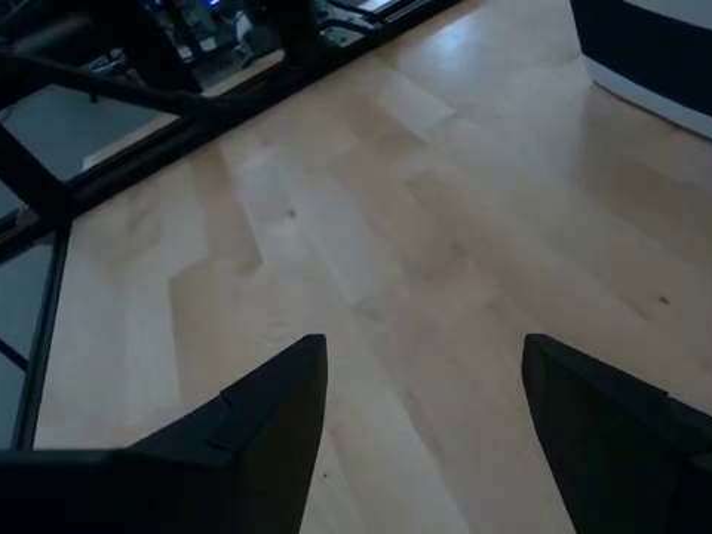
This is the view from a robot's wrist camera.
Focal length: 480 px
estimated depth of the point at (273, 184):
48 centimeters
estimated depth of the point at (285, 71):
63 centimeters
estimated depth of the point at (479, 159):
39 centimeters
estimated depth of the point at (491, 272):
30 centimeters
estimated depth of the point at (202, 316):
38 centimeters
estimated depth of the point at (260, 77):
65 centimeters
